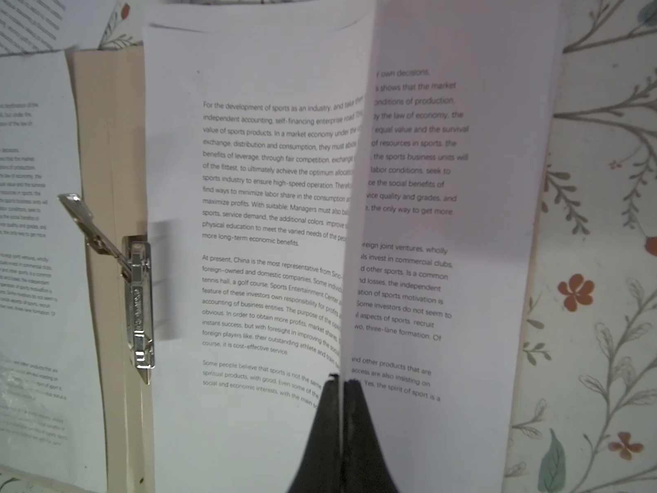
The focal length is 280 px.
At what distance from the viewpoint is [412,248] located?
14.9 cm

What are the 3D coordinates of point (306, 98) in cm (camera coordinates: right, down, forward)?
(-1.2, -7.7, 15.4)

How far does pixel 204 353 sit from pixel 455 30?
0.742ft

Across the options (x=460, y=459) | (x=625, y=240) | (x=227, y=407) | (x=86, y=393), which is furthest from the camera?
(x=86, y=393)

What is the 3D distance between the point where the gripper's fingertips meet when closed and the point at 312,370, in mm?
80

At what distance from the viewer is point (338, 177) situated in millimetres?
154

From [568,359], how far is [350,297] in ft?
0.38

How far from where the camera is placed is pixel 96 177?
0.641 feet

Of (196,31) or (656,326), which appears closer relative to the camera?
(656,326)

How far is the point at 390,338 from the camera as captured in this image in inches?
6.24

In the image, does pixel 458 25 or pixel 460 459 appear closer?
pixel 458 25

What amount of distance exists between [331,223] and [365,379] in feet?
0.29

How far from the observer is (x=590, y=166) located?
12.4 cm

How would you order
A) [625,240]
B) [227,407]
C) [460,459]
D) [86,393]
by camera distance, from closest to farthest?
[625,240]
[460,459]
[227,407]
[86,393]

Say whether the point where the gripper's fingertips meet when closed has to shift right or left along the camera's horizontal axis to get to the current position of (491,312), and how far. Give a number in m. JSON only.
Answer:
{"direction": "right", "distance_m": 0.083}

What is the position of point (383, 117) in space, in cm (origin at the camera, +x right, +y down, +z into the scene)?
(3.0, -6.5, 14.5)

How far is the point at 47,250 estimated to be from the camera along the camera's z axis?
0.21 m

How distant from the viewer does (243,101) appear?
6.43 inches

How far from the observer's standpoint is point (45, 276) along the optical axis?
0.703ft

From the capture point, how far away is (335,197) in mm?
156

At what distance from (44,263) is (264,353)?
0.581 feet

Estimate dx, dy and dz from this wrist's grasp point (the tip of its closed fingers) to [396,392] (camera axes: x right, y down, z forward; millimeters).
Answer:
(36, 32, 66)

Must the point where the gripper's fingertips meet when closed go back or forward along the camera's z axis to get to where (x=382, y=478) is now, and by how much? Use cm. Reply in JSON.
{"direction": "back", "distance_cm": 3.7}

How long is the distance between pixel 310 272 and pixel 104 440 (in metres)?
0.21

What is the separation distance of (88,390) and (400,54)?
30.0 cm

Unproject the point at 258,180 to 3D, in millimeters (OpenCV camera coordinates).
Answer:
(-41, -37, 166)

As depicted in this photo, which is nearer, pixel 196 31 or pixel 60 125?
pixel 196 31
